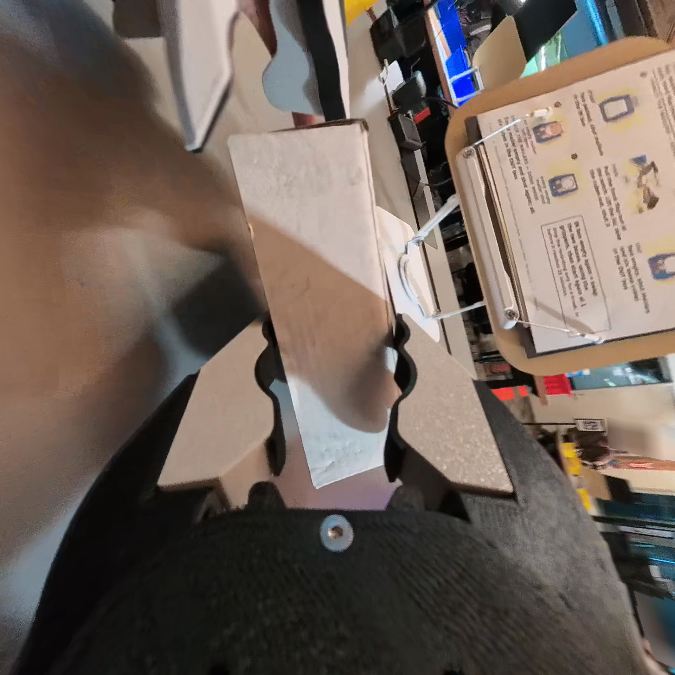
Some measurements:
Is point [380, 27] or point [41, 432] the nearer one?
point [41, 432]
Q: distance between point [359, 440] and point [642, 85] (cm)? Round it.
47
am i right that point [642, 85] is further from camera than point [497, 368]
No.
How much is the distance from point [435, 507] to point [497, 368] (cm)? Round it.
436
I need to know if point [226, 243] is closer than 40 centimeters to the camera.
Yes.
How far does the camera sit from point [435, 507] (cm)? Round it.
7
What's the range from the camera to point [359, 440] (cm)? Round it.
14
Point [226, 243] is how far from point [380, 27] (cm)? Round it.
72
